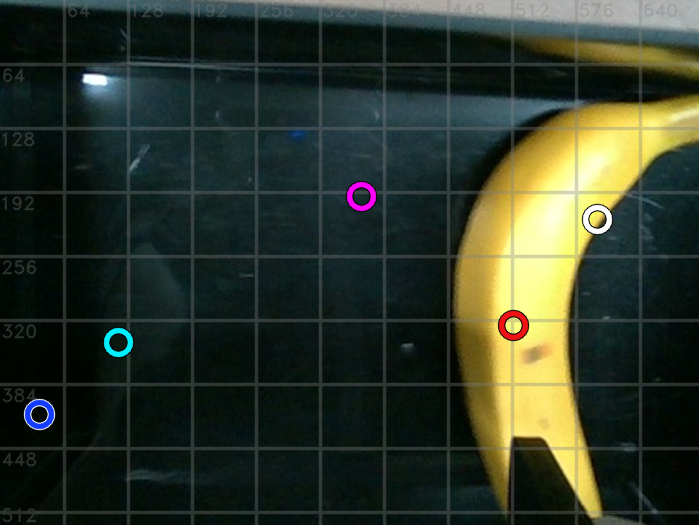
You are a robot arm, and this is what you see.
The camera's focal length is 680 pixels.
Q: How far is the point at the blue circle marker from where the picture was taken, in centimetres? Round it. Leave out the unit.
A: 27
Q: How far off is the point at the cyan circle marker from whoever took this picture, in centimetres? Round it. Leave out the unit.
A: 27
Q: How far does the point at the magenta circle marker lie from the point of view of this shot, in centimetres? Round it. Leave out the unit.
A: 26
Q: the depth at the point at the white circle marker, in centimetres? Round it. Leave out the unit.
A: 23
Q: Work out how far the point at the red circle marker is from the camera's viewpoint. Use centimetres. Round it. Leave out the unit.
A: 23
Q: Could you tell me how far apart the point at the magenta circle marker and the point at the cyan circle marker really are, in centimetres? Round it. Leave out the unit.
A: 11
